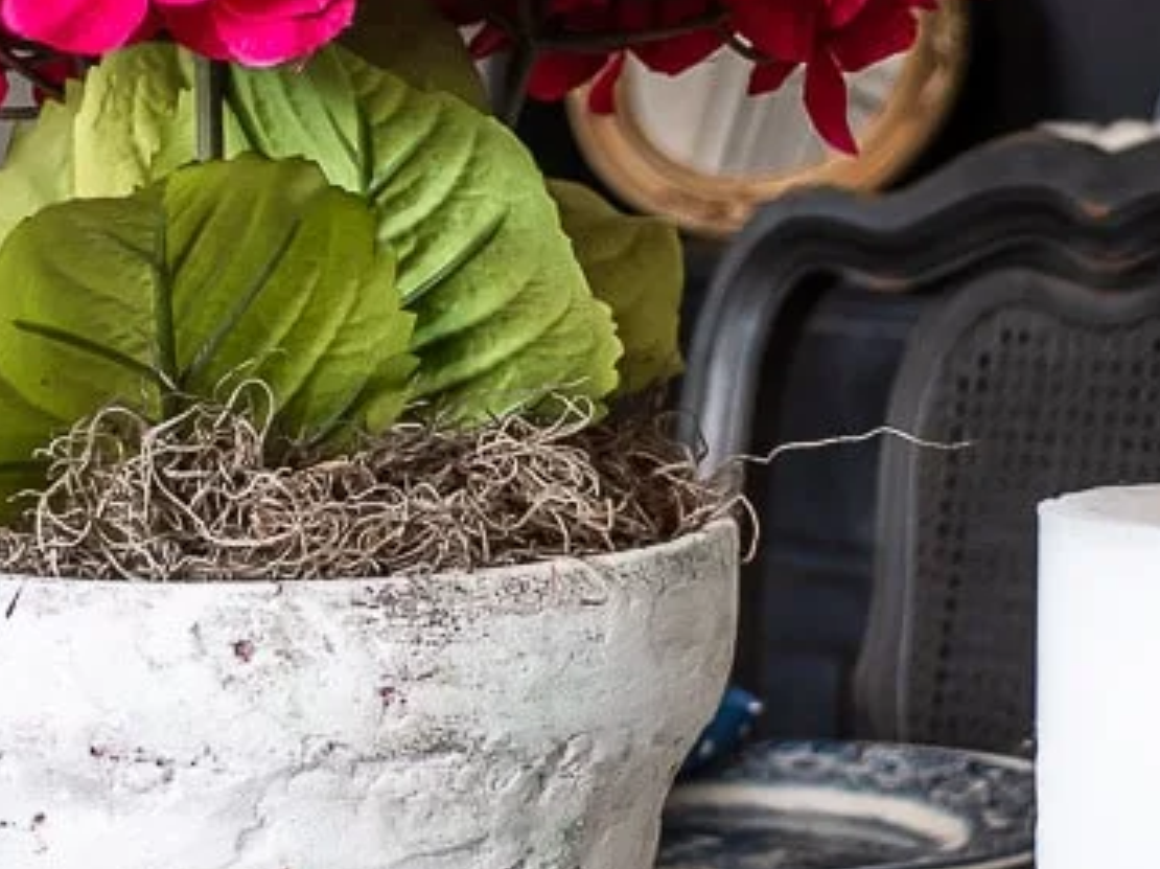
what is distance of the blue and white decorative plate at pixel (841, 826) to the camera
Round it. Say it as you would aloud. one hundred forty-two centimetres
